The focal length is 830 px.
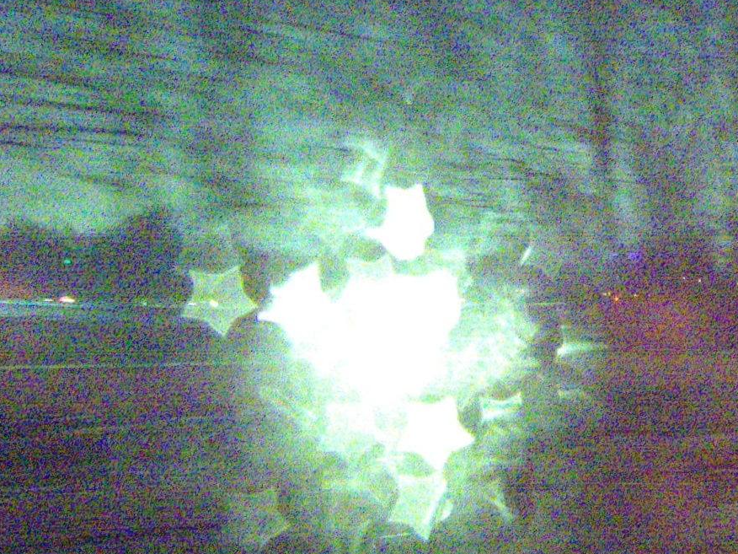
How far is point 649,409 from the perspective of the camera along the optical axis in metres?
12.8

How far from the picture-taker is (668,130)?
12.4 meters

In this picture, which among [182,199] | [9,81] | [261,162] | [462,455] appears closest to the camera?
[9,81]

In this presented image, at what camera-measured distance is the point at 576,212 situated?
9.62 meters

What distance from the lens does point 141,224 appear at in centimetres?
1137

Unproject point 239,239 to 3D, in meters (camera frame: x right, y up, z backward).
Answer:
(-1.38, 0.39, -9.39)

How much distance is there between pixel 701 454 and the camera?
447 centimetres

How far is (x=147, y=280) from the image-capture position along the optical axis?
11.4m

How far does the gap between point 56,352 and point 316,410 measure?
1085 millimetres

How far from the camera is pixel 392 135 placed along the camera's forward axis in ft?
28.3

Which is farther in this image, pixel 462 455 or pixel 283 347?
pixel 462 455

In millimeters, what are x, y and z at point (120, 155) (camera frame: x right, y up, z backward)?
(-3219, 1527, -11588)

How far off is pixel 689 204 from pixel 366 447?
30.0 feet

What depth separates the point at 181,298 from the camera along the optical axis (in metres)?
11.1

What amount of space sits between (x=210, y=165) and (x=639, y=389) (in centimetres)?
605

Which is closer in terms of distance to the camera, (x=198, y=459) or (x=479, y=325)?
(x=479, y=325)

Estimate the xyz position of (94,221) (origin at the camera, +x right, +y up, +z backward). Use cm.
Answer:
(-330, 65, -1082)

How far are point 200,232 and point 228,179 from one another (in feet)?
5.11

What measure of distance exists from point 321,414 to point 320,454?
13.9 metres

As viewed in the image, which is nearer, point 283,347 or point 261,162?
point 283,347

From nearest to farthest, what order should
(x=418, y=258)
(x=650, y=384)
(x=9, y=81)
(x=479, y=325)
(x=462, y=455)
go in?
(x=650, y=384) → (x=9, y=81) → (x=479, y=325) → (x=462, y=455) → (x=418, y=258)

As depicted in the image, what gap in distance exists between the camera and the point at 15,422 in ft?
10.7

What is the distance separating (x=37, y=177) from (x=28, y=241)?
538 mm
